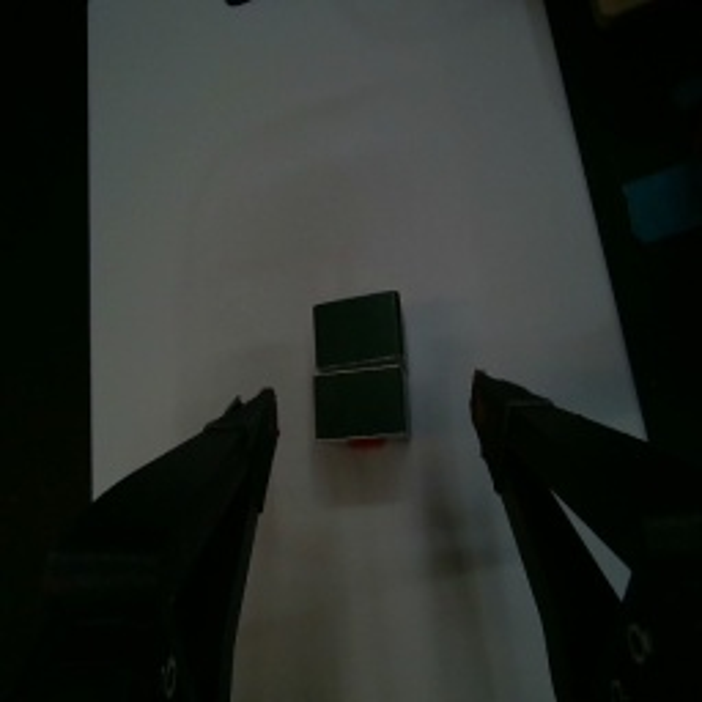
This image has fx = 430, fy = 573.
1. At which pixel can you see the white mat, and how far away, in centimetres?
(x=327, y=193), 22.1 centimetres
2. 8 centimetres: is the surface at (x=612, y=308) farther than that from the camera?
Yes.
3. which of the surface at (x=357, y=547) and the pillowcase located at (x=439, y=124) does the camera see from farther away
I can't tell, because I don't see any pillowcase.
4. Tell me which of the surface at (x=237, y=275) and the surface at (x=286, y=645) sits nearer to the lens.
Between the surface at (x=286, y=645) and the surface at (x=237, y=275), the nearer to the camera turns out to be the surface at (x=286, y=645).
